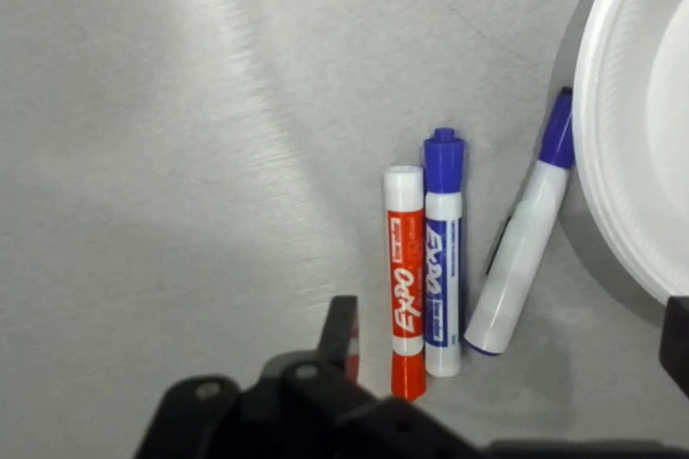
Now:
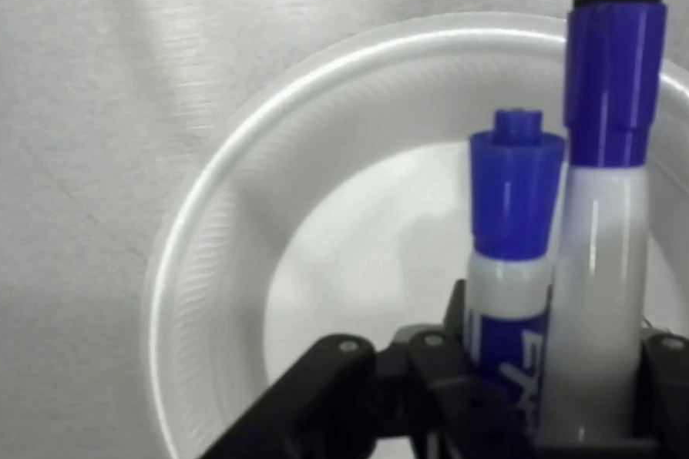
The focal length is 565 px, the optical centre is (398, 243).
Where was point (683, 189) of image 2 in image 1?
out of view
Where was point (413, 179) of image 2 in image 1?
out of view
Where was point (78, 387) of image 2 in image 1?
[471, 194]
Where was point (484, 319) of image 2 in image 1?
moved
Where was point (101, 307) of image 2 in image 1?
[492, 117]
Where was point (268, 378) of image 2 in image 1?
[649, 152]
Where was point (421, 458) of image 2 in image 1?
on the gripper
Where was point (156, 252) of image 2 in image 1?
[585, 35]
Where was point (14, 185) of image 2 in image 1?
[411, 17]
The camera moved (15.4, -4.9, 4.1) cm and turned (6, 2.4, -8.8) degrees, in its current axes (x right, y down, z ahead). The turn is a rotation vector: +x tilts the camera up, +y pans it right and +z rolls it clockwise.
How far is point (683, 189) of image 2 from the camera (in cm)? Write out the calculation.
In image 1: out of view, so can't triangulate
Depth ≈ 18.1 cm
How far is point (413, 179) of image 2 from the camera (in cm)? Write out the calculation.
In image 1: out of view, so can't triangulate
Depth ≈ 19.9 cm
